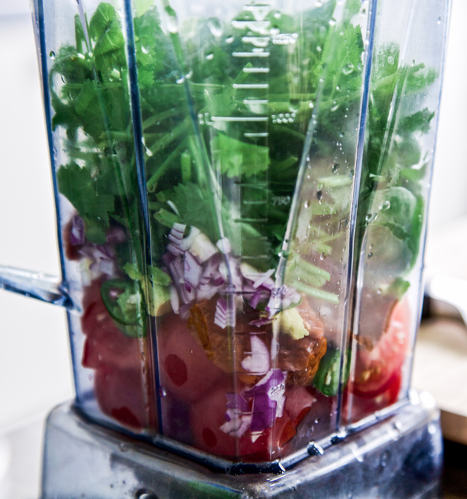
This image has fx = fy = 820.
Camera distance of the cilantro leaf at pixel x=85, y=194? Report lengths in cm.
27.2 centimetres.
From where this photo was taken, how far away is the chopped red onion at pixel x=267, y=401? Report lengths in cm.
25.4 centimetres.
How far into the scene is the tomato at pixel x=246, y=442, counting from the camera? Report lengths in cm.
25.9 centimetres.
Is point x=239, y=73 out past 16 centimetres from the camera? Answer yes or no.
Yes.
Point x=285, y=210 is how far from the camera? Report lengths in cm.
24.1 centimetres.
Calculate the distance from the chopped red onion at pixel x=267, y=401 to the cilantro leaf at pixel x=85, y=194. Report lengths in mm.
90 millimetres.
